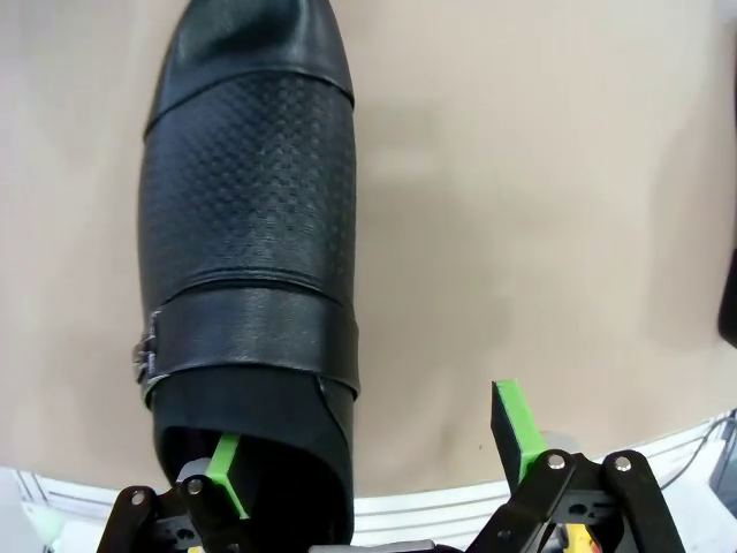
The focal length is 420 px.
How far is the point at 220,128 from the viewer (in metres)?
0.126

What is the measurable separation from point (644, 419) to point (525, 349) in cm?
13.8

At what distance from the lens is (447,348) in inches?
8.29

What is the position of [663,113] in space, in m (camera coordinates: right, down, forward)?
(0.172, -0.100, 0.187)

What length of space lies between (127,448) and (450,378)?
196 millimetres

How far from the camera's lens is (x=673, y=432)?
0.862 feet

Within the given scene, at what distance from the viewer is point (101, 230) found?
0.565 ft

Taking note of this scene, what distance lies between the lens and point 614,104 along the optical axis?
183 millimetres

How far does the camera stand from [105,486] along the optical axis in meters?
0.214

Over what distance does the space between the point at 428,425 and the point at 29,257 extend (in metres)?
0.241

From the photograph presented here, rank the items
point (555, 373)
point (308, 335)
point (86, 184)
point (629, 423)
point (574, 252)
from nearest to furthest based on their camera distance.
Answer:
1. point (308, 335)
2. point (86, 184)
3. point (574, 252)
4. point (555, 373)
5. point (629, 423)

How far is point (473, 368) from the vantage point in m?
0.216

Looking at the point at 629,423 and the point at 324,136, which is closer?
the point at 324,136

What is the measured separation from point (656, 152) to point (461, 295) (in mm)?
147

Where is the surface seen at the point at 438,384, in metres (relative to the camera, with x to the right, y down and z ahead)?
(0.036, 0.053, 0.216)

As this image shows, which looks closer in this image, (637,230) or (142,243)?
(142,243)

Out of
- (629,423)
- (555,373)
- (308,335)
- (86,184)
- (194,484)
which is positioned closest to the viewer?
(194,484)

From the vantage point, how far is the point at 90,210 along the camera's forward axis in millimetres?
169

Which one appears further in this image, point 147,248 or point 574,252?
point 574,252

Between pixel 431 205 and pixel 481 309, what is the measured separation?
0.195ft

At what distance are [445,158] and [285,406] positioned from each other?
0.435 feet

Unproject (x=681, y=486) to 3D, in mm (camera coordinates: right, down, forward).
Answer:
(455, 298, 436)

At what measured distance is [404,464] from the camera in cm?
23.0
